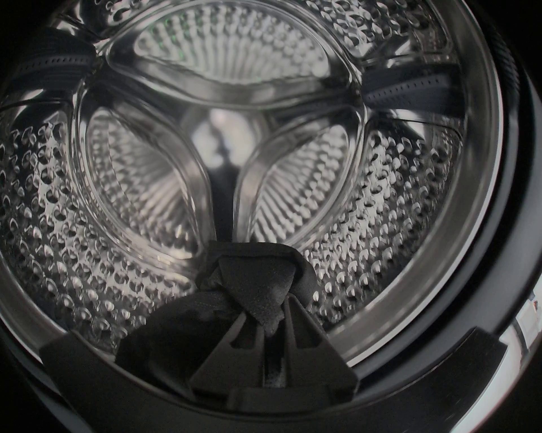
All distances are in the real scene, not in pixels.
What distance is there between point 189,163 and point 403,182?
10.91 inches

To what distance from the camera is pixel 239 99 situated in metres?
0.143

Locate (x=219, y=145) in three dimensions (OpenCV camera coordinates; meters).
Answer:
(-0.061, -0.085, 0.161)

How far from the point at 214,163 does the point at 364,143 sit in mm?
232

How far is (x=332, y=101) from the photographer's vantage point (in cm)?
16.4

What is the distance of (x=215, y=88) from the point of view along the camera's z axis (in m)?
0.128

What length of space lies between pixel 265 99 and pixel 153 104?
0.439 ft

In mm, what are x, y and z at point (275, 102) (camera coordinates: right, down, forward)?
(6, -141, 152)

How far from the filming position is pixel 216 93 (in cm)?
13.1

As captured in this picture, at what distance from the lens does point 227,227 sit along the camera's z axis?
0.211 meters

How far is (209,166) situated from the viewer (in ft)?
0.548

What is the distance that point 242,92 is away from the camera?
0.140 m

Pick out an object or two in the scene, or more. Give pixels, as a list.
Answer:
- drum (141, 197)

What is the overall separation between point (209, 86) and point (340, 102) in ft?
0.578

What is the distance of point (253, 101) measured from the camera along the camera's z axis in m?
0.148
